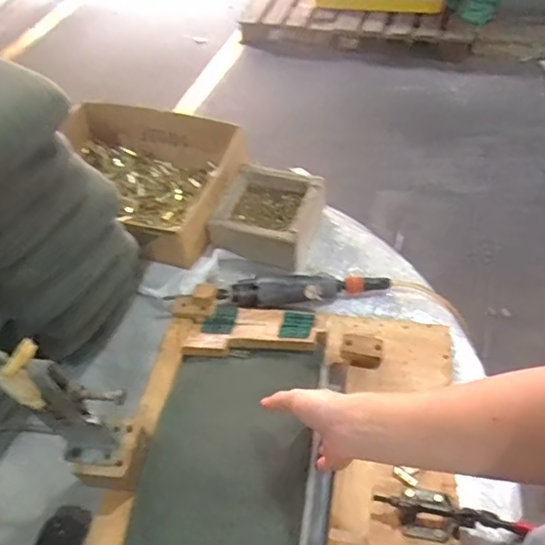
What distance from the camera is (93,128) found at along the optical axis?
1.168m

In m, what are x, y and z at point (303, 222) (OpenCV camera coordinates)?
(0.054, -0.088, 0.949)

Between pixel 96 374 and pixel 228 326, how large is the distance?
0.220 meters

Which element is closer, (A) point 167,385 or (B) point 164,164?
(A) point 167,385

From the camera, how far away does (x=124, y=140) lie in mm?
1159

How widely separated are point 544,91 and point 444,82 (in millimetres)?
460

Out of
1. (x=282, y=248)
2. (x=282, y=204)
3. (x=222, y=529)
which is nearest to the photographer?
(x=222, y=529)

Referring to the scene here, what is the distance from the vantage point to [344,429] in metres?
0.537

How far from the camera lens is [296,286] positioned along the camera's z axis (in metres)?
0.876

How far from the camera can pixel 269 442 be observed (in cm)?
67.2

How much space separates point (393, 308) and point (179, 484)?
17.30 inches

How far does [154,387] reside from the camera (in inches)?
29.49

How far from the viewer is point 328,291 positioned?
89.0 cm

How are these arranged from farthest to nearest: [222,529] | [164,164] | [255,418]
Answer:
[164,164] → [255,418] → [222,529]

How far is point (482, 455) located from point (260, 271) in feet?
1.858

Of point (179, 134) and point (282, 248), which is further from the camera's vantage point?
point (179, 134)

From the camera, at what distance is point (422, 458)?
482mm

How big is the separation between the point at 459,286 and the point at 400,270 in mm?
1210

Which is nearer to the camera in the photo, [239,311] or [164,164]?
[239,311]

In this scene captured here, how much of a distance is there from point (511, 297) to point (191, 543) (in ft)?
5.673

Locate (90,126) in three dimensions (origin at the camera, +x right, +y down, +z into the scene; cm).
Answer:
(-39.0, -31.2, 116.1)

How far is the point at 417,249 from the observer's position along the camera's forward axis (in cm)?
211.0

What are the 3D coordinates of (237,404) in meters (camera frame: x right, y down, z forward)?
(-0.045, 0.171, 0.704)
